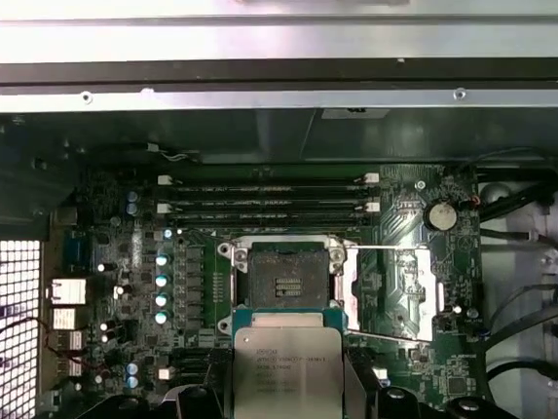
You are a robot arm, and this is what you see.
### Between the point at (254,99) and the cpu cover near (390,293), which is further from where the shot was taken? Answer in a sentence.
It's the cpu cover near (390,293).

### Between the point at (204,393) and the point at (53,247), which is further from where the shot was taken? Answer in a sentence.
It's the point at (53,247).

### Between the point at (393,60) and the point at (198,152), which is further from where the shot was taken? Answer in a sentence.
It's the point at (198,152).

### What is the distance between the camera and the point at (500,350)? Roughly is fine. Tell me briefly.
0.30 metres, roughly.

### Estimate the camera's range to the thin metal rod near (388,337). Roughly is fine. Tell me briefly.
About 0.28 metres from the camera.

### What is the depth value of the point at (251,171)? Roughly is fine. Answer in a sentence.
The depth is 0.29 metres.

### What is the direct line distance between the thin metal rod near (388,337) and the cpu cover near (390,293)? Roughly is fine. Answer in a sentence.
My estimate is 0.03 metres.

